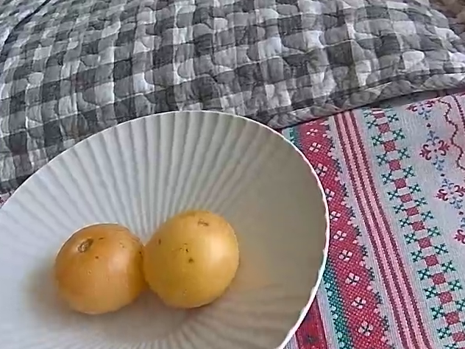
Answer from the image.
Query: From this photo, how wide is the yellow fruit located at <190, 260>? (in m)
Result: Approx. 0.050 meters
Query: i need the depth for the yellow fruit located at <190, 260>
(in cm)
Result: Approx. 25.5 centimeters
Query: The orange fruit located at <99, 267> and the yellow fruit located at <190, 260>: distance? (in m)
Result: Approx. 0.051 meters
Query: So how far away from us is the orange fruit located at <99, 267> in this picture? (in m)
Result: Approx. 0.276 meters
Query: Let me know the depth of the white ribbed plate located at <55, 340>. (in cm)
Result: Approx. 29.1 centimeters
